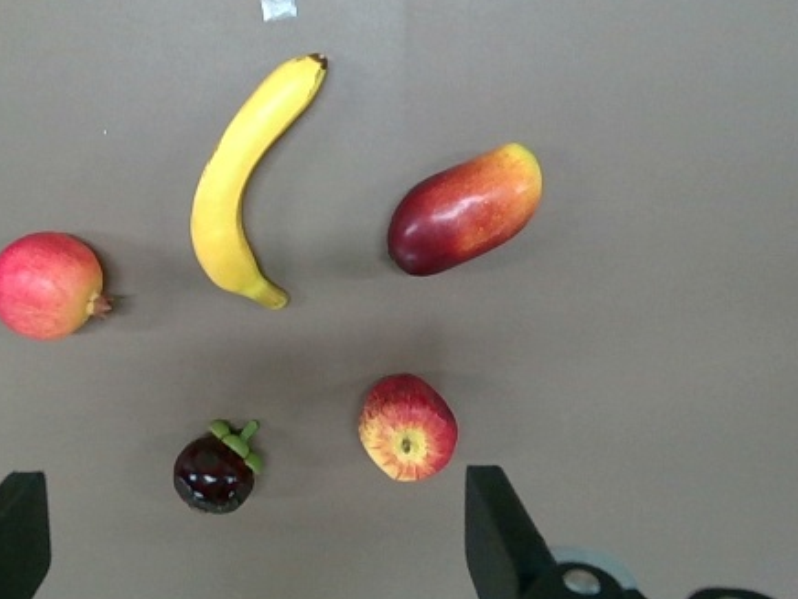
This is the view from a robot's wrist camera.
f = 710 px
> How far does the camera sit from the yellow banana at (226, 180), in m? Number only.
0.508
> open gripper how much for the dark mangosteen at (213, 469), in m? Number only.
0.065
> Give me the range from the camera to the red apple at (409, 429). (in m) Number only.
0.498
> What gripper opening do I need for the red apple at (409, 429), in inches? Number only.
2.9
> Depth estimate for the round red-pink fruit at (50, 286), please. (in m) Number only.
0.495
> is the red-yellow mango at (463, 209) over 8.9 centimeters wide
No.
